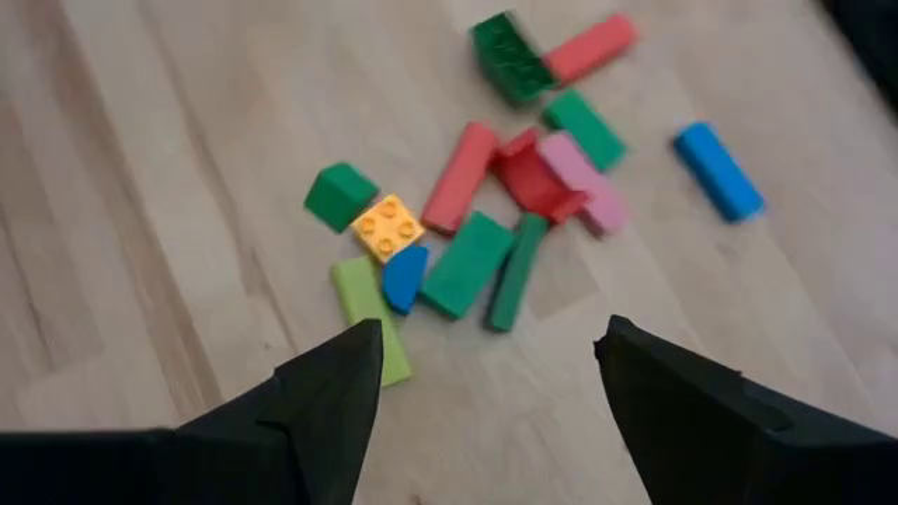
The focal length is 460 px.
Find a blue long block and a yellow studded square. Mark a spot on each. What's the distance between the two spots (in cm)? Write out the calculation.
Blue long block: pixel (717, 171), depth ≈ 31.7 cm
Yellow studded square: pixel (387, 223), depth ≈ 27.0 cm
Offset across the image ≈ 22.8 cm
Depth offset = 31.7 − 27.0 = 4.7 cm
Distance = √(offset across the image² + depth offset²) = √(22.8² + 4.7²) = 23.3 cm
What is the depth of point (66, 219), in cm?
26.5
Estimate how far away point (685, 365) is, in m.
0.080
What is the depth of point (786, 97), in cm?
35.9
